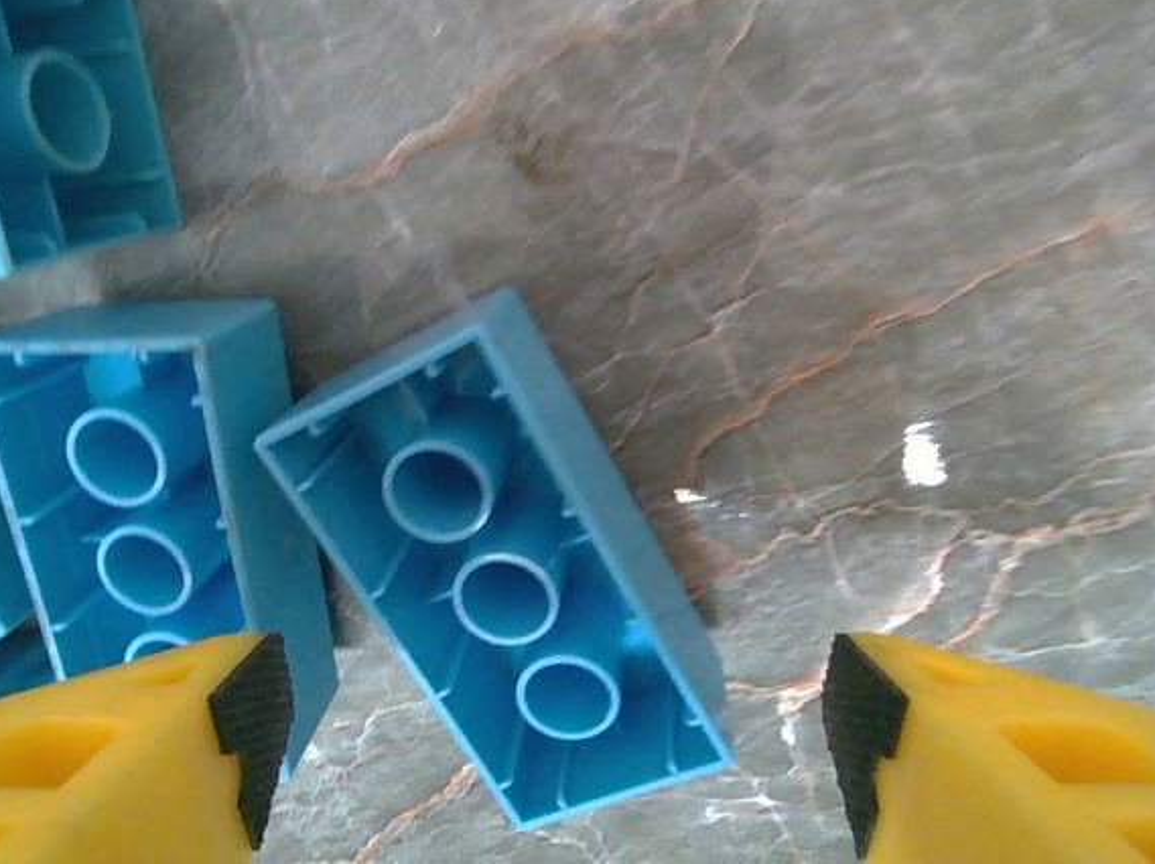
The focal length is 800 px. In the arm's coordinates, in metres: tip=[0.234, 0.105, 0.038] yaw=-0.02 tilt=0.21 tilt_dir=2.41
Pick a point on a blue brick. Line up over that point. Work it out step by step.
Blue brick: at (433, 528)
Where the gripper would land: (563, 634)
Gap right in the picture ~ -0.016 m
Gap up in the picture ~ 0.015 m
Picture right, in the arm's axes = (cos(yaw), sin(yaw)) = (cos(-0.02), sin(-0.02)) = (1.000, -0.020)
Picture up, in the arm's axes = (-sin(yaw), cos(yaw)) = (0.020, 1.000)
Move = gap right * picture right + gap up * picture up = -0.016 * (1.000, -0.020) + 0.015 * (0.020, 1.000) = (-0.016, 0.015) m
Goal = tip + move = (0.234, 0.105) + (-0.016, 0.015) = (0.218, 0.120) m
Length of the move = sqrt((-0.016)**2 + 0.015**2) = 0.022 m
Lined up already (within 0.02 m)? 0.022 >= 0.02, so no
